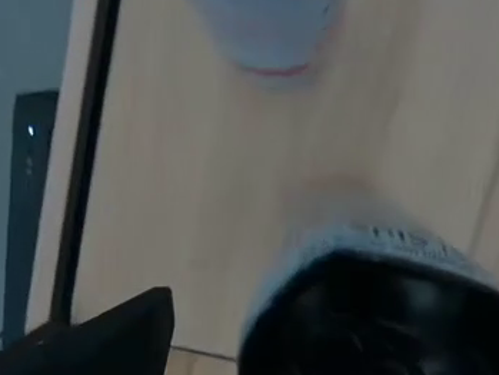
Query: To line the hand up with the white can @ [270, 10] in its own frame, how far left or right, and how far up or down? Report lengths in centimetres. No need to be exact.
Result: 2 cm to the left, 7 cm up
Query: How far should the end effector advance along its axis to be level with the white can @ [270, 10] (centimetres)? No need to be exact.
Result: 3 cm
